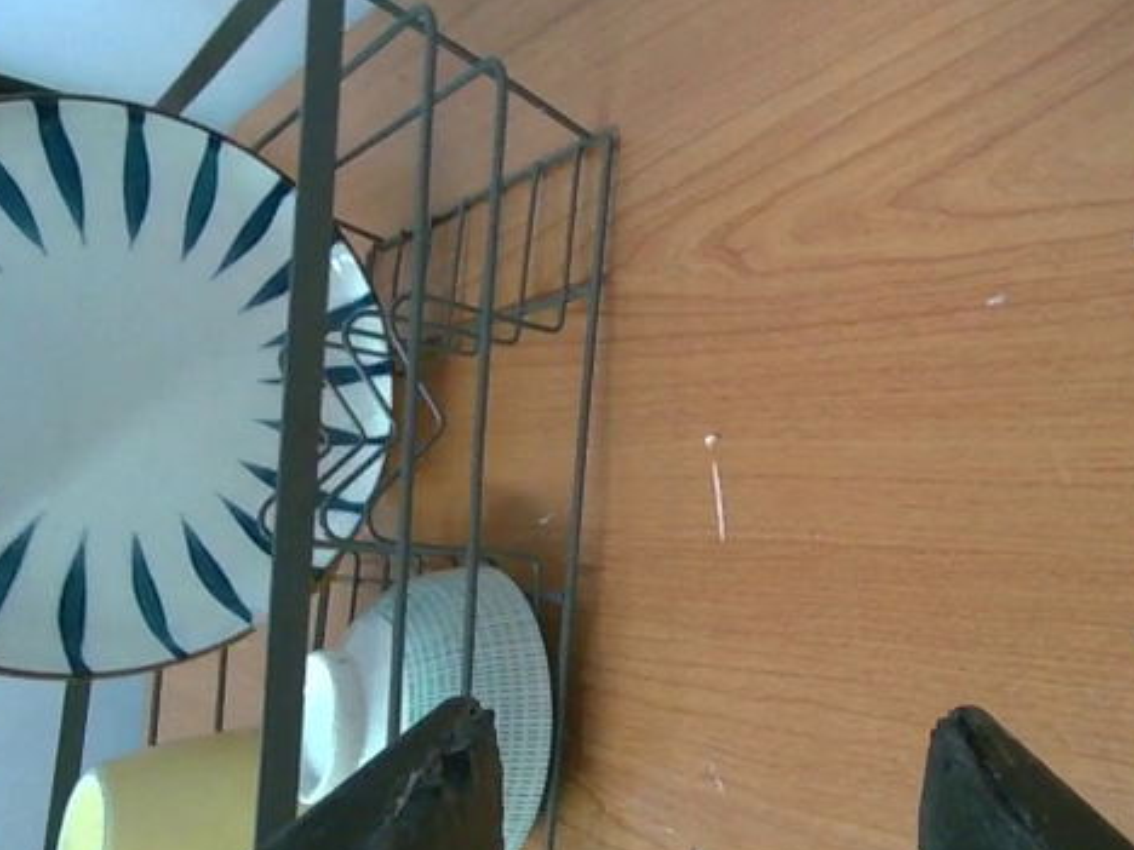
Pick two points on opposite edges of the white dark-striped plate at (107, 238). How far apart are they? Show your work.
True span ≈ 20.5 cm
Opposite edges: (111, 102), (111, 672)
Span in the image = 672 - 102 = 570 px
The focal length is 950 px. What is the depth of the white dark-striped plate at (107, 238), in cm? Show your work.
Depth = focal length * true span / span in the image = 950 * 20.5 / 570 = 34.2 cm
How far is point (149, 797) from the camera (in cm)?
31.9
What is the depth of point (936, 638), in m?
0.230
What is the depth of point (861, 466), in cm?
25.3
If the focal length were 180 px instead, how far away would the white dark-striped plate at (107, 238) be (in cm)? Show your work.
Depth = focal length * true span / span in the image = 180 * 20.5 / 570 = 6.5 cm
